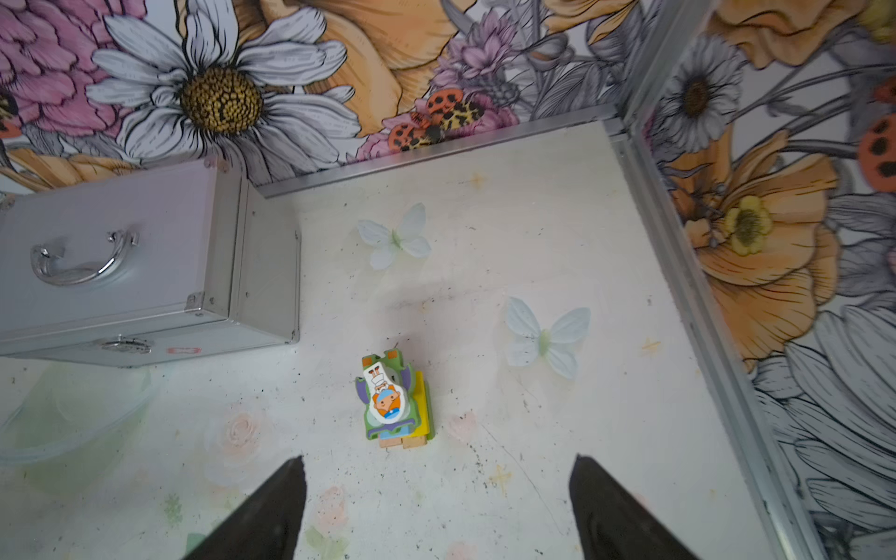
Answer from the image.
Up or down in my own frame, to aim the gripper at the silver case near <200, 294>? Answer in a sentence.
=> In the gripper's own frame, pointing straight at the silver case near <200, 294> requires the gripper to move down.
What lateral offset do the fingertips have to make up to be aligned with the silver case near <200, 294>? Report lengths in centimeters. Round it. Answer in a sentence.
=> Compared with the fingertips, the silver case near <200, 294> sits off to the side by 21 cm to the left.
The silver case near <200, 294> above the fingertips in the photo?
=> Yes.
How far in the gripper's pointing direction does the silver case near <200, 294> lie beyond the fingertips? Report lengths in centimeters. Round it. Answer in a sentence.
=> Counting only the direction the gripper points, the silver case near <200, 294> is ahead of the jaw tips by 19 cm.
